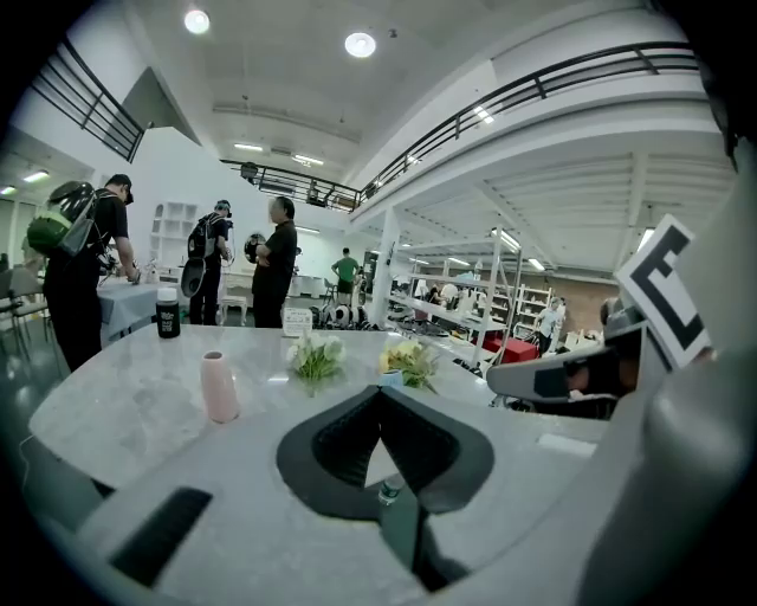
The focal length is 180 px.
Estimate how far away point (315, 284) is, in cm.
530.1
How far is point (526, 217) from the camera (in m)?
2.59
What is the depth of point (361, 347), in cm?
70.5
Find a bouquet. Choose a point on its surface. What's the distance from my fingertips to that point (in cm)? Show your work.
Where the fingertips would meet: at (390, 380), depth ≈ 11.0 cm
Bouquet: at (411, 359), depth ≈ 50.1 cm
Forward = object depth − fingertip depth = 50.1 − 11.0 = 39.1 cm
Right of the fingertips ≈ 8.7 cm
Down from the fingertips ≈ 12.5 cm
Straight-line distance = √(forward² + right² + down²) = √(39.1² + 8.7² + 12.5²) = 42.0 cm
